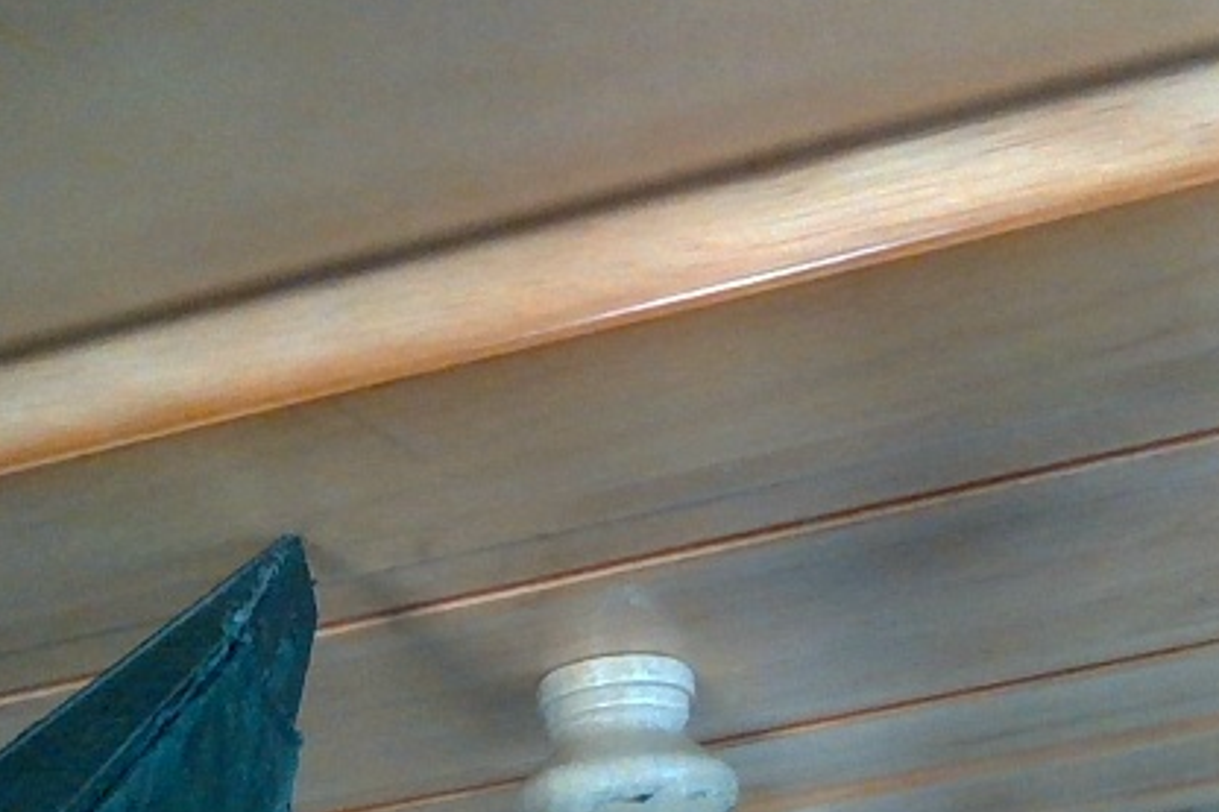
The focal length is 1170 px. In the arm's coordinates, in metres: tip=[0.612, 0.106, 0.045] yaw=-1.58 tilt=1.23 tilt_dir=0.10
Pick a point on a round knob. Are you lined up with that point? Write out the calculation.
Round knob: pixel (628, 798)
Spot straight below the gripper: (771, 562)
Offset right in the image ≈ -0.023 m
Offset up in the image ≈ -0.009 m
Image right, in the arm's axes = (cos(yaw), sin(yaw)) = (cos(-1.58), sin(-1.58)) = (-0.009, -1.000)
Image up, in the arm's axes = (-sin(yaw), cos(yaw)) = (1.000, -0.009)
Move = offset right × image right + offset up × image up = -0.023 × (-0.009, -1.000) + (-0.009) × (1.000, -0.009) = (-0.009, 0.023) m
Goal = tip + move = (0.612, 0.106) + (-0.009, 0.023) = (0.603, 0.129) m
Length of the move = √((-0.009)² + 0.023²) = 0.025 m
Lined up (within 0.02 m)? 0.025 ≥ 0.02, so no
